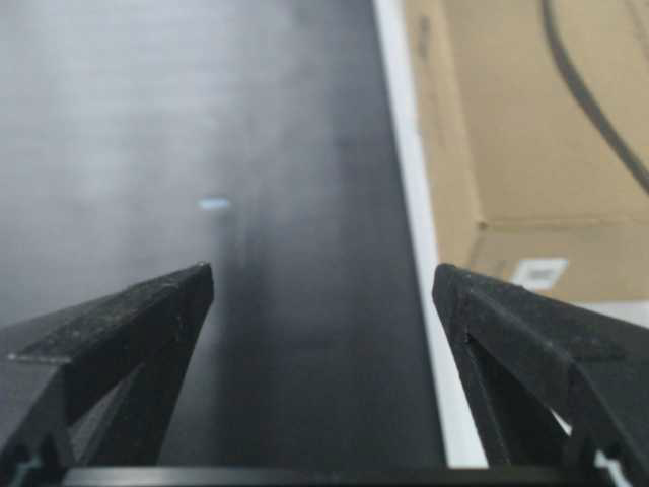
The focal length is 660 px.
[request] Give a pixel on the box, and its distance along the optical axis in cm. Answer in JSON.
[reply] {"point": [527, 113], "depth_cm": 29}
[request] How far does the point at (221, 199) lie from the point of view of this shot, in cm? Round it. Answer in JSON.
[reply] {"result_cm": 44}
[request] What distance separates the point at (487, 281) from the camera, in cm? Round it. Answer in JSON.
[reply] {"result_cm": 13}
